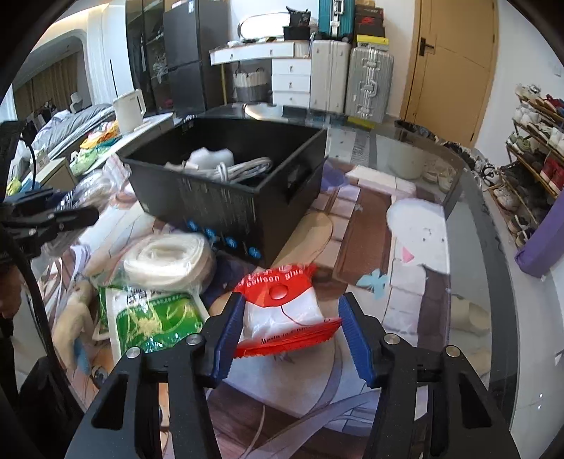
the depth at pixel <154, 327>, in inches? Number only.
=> 4.4
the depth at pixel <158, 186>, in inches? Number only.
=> 5.9
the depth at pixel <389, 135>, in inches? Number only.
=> 16.7
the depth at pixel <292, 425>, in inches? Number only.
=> 3.7
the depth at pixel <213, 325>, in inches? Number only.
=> 3.3
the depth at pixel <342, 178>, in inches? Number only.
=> 9.9
